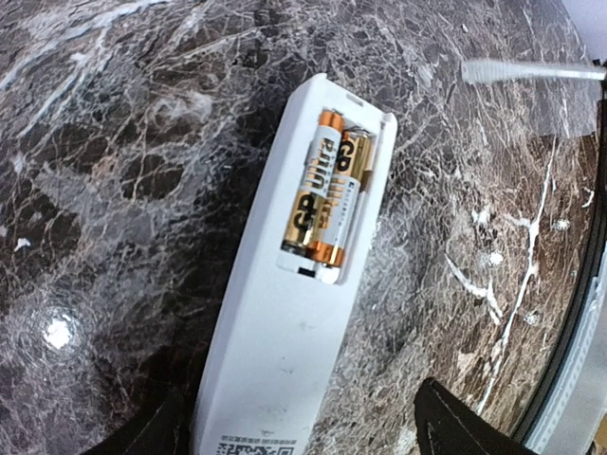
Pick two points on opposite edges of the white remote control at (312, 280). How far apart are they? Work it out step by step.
Actual size ≈ 3.8 cm
Edges: (236, 257), (356, 293)
Apparent size = √((356 − 236)² + (293 − 257)²) = 125 px
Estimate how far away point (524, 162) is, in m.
0.177
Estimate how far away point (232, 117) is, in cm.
10.3
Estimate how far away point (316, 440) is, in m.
0.116
